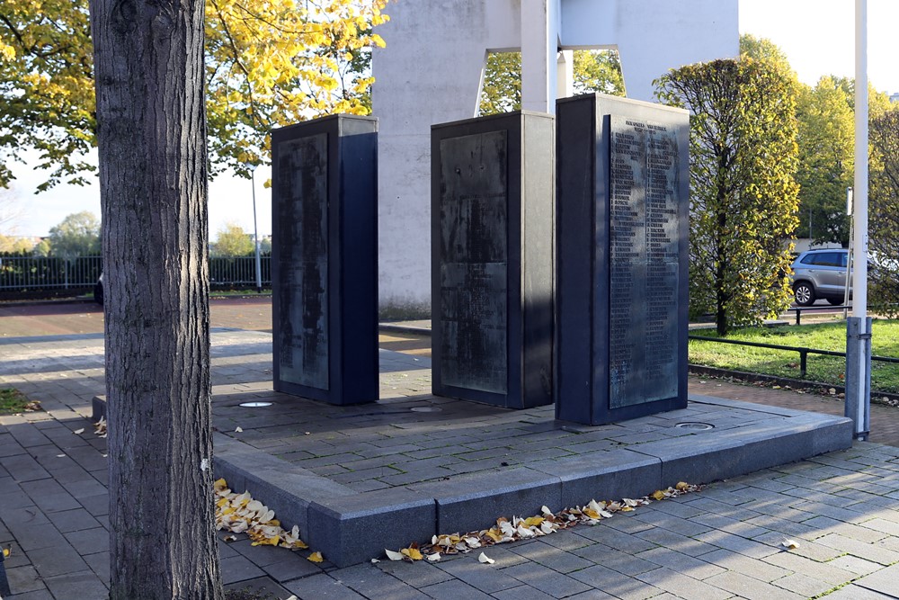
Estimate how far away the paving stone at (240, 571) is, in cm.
457.8
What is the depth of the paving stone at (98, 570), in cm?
467.2
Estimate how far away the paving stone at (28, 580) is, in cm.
446.9
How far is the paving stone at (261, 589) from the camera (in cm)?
433.2
